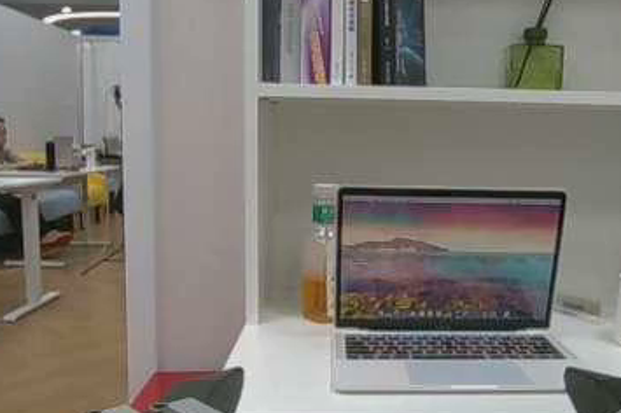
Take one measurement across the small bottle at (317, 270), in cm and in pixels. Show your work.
Physical size ≈ 19.9 cm
Endpoints: (316, 321), (321, 184)
Size in the image = √((321 - 316)² + (321 - 184)²) = 137 px
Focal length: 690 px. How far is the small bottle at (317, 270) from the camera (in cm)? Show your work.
Depth = focal length × physical size / size in the image = 690 × 19.9 / 137 = 100.2 cm
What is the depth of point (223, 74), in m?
1.180
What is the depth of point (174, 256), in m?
1.218
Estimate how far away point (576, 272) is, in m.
1.239
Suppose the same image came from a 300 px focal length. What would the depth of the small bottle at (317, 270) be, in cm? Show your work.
Depth = focal length × physical size / size in the image = 300 × 19.9 / 137 = 43.6 cm
